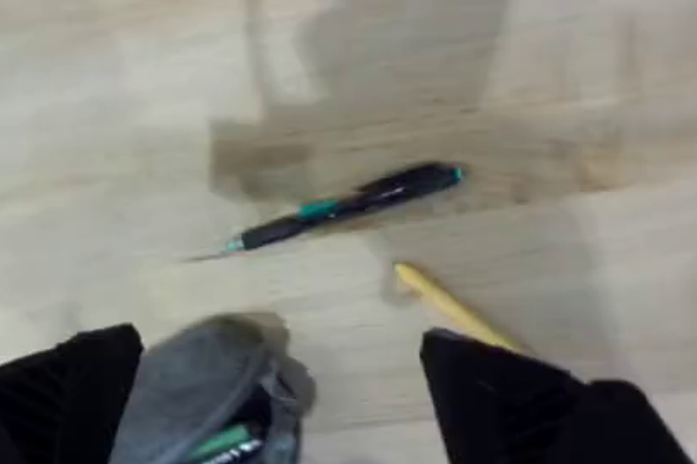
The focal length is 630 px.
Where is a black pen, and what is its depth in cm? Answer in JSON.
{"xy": [346, 204], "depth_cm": 35.2}
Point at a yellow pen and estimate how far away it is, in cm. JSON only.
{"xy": [449, 305], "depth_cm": 36.8}
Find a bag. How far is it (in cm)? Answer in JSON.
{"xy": [202, 403], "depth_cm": 36.2}
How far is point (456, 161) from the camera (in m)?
0.345
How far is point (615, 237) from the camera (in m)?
0.350
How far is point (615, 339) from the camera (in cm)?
37.5
